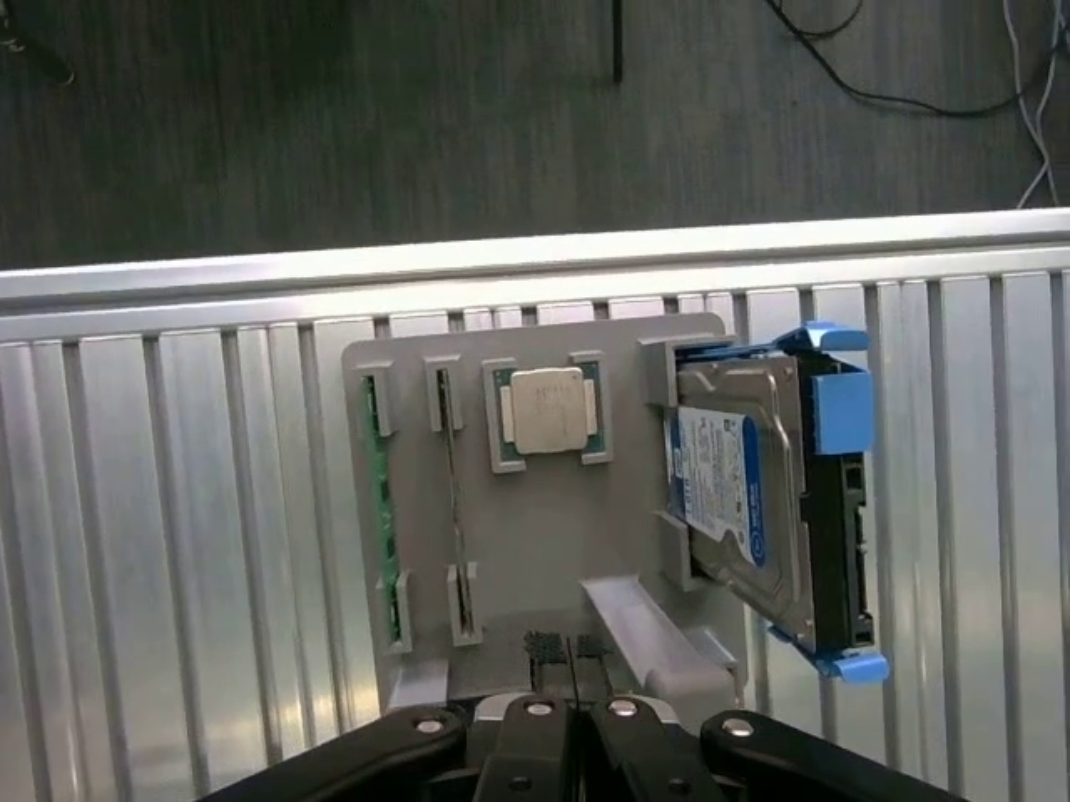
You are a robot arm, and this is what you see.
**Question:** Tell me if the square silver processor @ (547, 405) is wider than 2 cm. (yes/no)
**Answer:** yes

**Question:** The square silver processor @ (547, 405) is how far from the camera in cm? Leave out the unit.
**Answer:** 34.2

